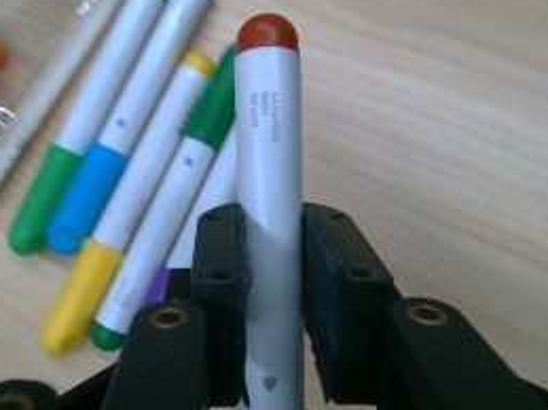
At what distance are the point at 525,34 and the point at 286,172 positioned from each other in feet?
0.51

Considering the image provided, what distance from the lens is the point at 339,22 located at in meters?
0.21

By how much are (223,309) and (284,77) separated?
2.14 inches

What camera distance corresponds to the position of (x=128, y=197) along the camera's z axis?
0.18 m

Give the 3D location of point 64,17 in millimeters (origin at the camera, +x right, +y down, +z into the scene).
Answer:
(-101, -90, 213)

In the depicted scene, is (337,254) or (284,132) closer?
(337,254)

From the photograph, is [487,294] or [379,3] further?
[379,3]

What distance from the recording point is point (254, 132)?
104 mm

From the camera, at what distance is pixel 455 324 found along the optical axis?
0.234ft

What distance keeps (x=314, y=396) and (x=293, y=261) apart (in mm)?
99

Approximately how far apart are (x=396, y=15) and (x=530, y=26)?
5.4 cm

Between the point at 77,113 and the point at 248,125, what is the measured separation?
11.5 cm

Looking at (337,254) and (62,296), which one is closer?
(337,254)

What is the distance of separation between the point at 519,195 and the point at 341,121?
0.07 meters

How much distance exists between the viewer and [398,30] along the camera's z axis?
0.672 ft

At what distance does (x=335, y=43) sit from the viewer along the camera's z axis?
20.5cm

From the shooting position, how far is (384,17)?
20.7 cm

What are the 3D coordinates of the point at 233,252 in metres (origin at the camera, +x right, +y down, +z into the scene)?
(-0.008, 0.009, 0.084)

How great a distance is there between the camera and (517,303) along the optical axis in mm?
181

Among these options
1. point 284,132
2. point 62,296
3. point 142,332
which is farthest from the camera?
point 62,296

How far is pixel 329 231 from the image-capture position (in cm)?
9.2

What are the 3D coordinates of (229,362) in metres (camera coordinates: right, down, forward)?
(-0.008, 0.026, 0.076)

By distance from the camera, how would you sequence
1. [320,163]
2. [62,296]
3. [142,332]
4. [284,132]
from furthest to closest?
1. [320,163]
2. [62,296]
3. [284,132]
4. [142,332]
